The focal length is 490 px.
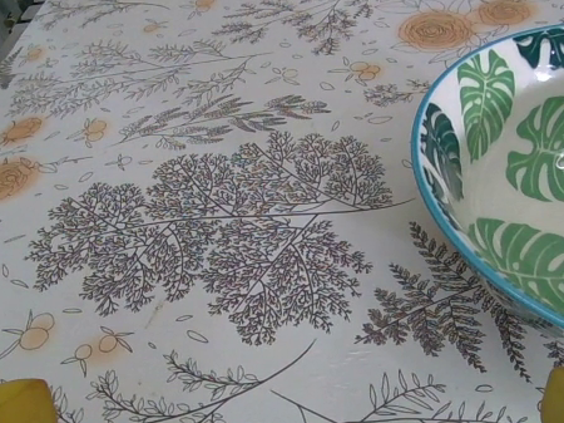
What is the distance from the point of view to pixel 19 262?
8.15 inches

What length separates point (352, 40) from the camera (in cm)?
27.8

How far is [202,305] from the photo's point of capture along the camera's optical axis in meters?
0.180

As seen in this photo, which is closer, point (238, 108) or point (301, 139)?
point (301, 139)

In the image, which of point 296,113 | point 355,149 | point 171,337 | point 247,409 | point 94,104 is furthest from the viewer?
point 94,104

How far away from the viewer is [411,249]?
0.182 m

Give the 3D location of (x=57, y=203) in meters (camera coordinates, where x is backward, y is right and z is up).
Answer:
(-0.228, -0.105, 0.003)

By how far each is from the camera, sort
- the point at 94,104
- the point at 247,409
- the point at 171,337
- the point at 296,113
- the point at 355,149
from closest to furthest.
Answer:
the point at 247,409
the point at 171,337
the point at 355,149
the point at 296,113
the point at 94,104

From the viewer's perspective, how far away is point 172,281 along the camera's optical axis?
189mm

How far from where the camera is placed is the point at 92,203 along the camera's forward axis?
22.4 cm

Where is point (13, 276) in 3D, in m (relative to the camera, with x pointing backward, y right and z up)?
(-0.203, -0.112, -0.027)

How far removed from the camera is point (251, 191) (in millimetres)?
213

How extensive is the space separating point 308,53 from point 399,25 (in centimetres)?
5.5

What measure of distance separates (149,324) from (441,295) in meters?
0.105

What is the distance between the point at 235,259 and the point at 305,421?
0.222 feet

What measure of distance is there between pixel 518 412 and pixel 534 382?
0.44 inches

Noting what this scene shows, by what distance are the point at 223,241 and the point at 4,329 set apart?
0.090m

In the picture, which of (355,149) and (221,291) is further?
(355,149)

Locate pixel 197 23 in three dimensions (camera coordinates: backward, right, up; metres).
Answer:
(-0.319, -0.055, 0.122)

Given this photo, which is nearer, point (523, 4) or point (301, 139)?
point (301, 139)

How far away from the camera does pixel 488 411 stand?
142mm

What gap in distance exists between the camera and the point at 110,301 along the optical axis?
0.615 ft

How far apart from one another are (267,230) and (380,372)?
0.072 meters
